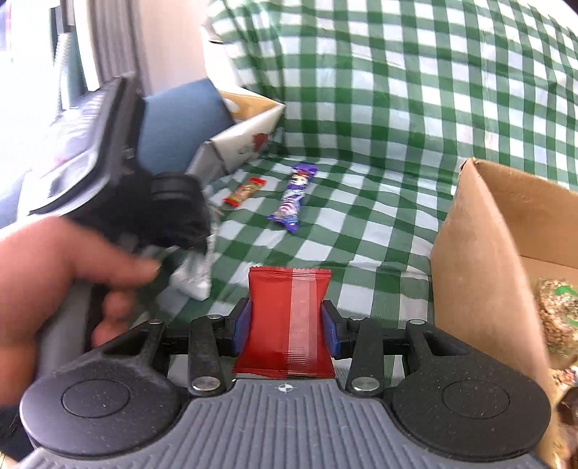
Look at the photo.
What's the depth of point 409,44 in this frame?
Answer:
337 mm
Estimate the camera's range to point 414,52.
Answer:
340 mm
Which is closer to where the photo was taken from, point 382,433 or point 295,210?
Answer:
Point 382,433
How far from the camera would you say point 65,254 is?
Answer:
84 mm
